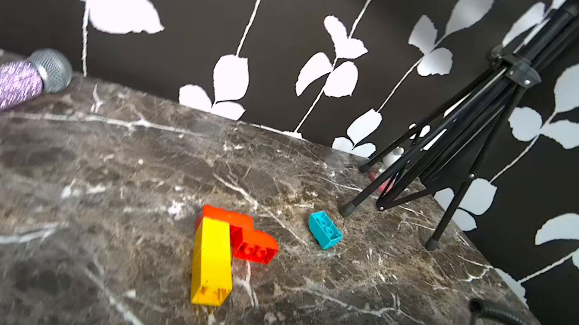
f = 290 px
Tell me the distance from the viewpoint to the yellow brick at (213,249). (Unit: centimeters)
The range from the camera to the yellow brick at (213,249) is 30.0 cm.

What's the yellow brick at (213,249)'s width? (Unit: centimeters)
To fit around the yellow brick at (213,249), the fingers should spread 3.8 cm.

